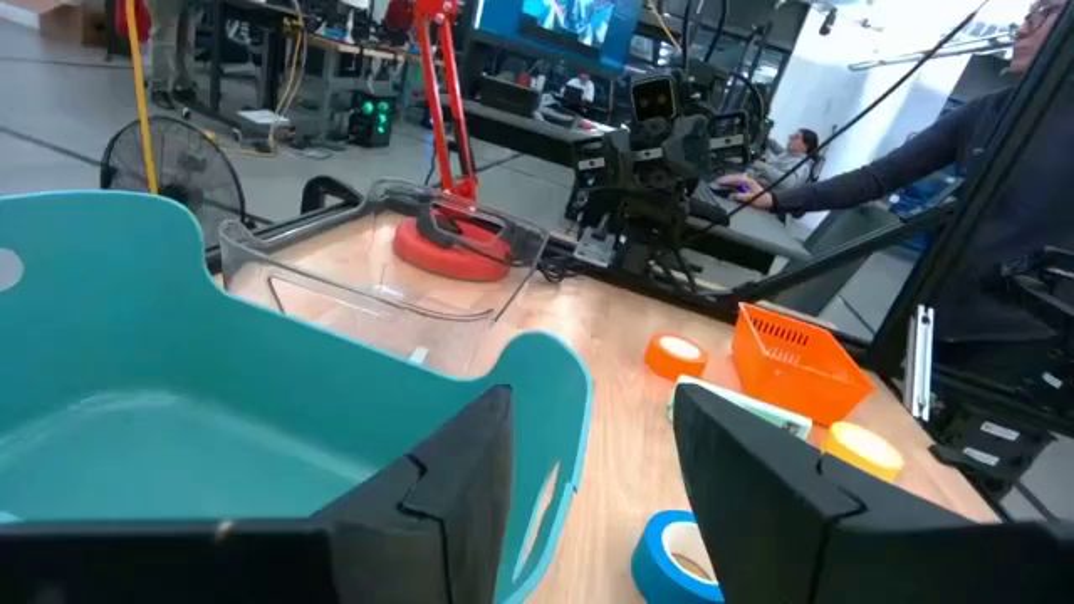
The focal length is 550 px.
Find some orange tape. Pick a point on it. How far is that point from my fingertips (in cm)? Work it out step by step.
Where the fingertips would meet: pixel (591, 402), depth ≈ 11.0 cm
Orange tape: pixel (677, 358), depth ≈ 53.0 cm
Forward = object depth - fingertip depth = 53.0 - 11.0 = 42.0 cm
Right of the fingertips ≈ 12.2 cm
Down from the fingertips ≈ 3.0 cm
Total distance = sqrt(forward^2 + right^2 + down^2) = sqrt(42.0^2 + 12.2^2 + 3.0^2) = 43.8 cm
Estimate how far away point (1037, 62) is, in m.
0.58
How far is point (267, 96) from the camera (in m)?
4.31
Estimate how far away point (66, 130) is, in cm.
294.6
